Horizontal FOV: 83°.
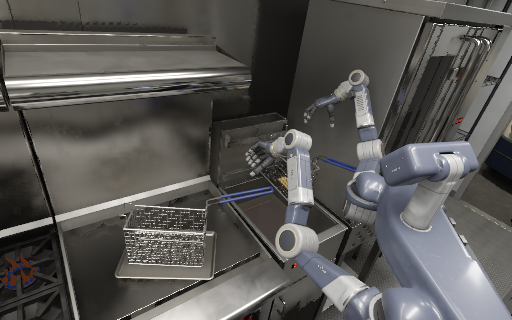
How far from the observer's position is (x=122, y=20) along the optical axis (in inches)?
47.35

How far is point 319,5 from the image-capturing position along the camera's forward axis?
1.377 metres

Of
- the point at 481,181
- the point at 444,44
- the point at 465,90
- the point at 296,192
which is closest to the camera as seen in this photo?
the point at 296,192

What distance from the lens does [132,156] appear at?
4.398ft

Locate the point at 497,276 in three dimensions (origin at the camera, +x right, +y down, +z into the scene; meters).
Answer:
(2.180, 1.052, 2.628)

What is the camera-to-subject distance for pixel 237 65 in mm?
1135

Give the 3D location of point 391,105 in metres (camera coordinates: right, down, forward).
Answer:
(0.559, -0.225, 1.201)

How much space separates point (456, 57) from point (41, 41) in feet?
5.170

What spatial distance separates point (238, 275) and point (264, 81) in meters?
1.133

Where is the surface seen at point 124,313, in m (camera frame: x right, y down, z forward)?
(-0.469, 0.548, 1.039)

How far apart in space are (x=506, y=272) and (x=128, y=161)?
3.355 m

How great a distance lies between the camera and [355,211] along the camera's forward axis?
2.913 ft

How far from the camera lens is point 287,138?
0.887 meters

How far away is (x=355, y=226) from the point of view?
1.510 meters

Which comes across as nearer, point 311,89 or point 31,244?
point 31,244

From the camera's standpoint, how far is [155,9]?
1.253m

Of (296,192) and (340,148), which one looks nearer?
(296,192)

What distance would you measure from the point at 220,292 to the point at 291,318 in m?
0.762

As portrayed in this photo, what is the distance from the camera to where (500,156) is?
5029 millimetres

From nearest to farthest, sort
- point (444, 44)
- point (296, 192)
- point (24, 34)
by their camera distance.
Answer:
point (296, 192) < point (24, 34) < point (444, 44)

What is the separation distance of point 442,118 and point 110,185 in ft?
5.101

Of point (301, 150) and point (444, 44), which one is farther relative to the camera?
point (444, 44)

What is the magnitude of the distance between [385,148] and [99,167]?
1.253m
